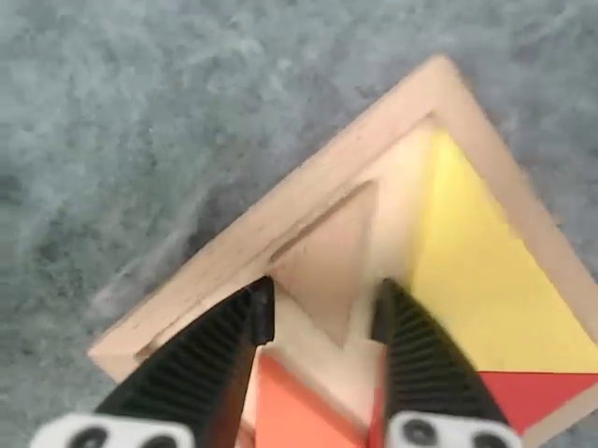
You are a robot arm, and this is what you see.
Q: If I'm looking through this camera, how far away is point (79, 150)?
A: about 0.111 m
Q: Is distance camera to point (557, 348) smaller than 0.07 m? Reply YES or NO.
A: NO
Q: Judging from the image, how far is point (79, 150) from point (410, 415)?
A: about 0.099 m
Q: Depth-wise, which is further back, point (590, 422) or point (461, 343)?
A: point (590, 422)
Q: depth from camera for point (204, 269)
A: about 0.116 m
Q: Point (410, 415) or point (362, 388): which one is farther away from the camera?
A: point (362, 388)
Q: Measure the straight-line distance from point (557, 348) to point (204, 269).
A: about 0.105 m
